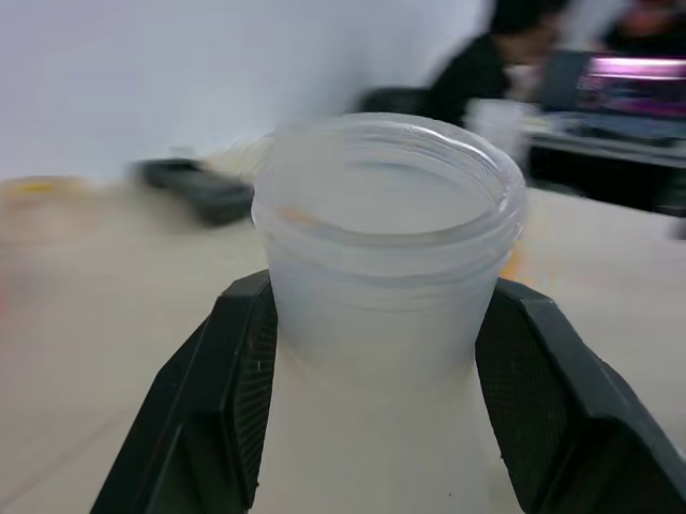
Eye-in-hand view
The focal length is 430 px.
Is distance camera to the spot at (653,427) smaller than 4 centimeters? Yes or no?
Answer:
No.
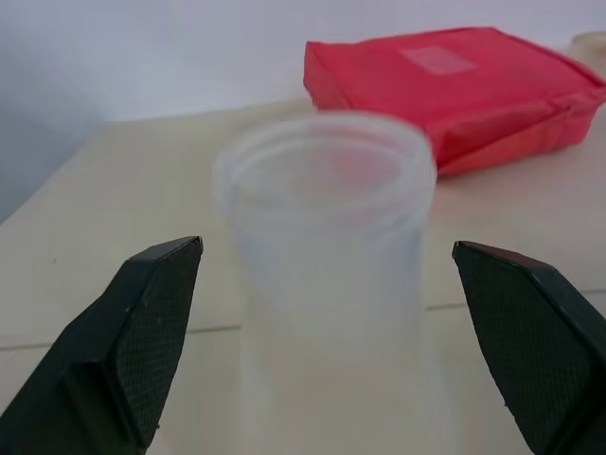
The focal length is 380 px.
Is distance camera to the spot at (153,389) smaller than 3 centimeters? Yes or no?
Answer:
No.
